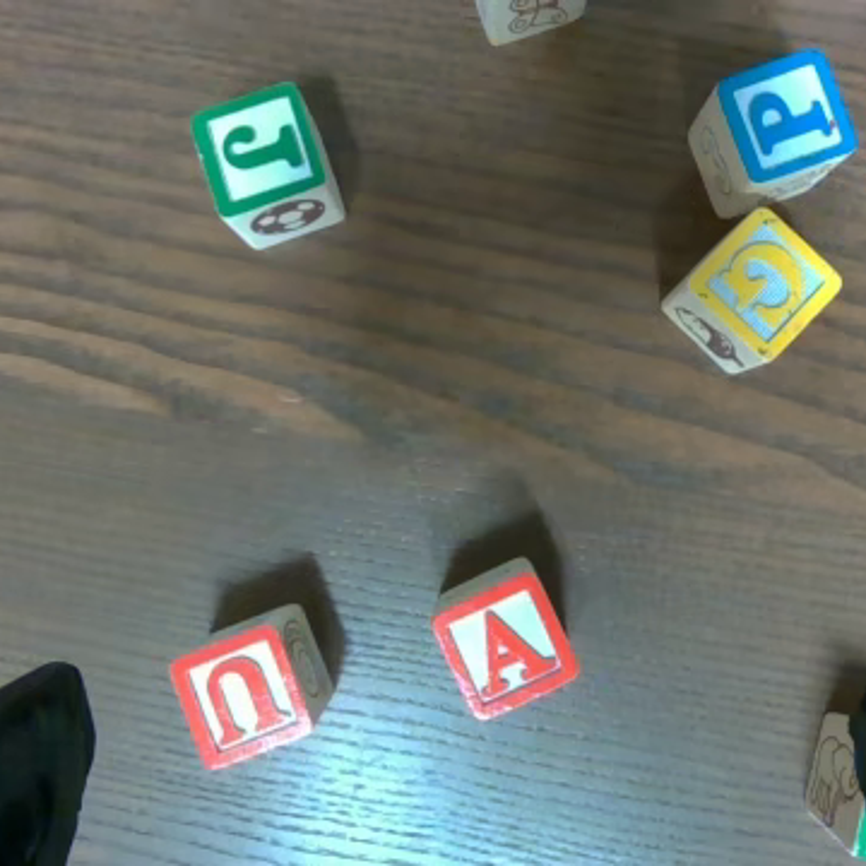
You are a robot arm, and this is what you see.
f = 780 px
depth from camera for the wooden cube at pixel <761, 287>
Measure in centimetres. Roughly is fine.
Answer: Approx. 20 cm.
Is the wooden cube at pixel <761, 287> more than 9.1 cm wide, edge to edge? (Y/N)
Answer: N.
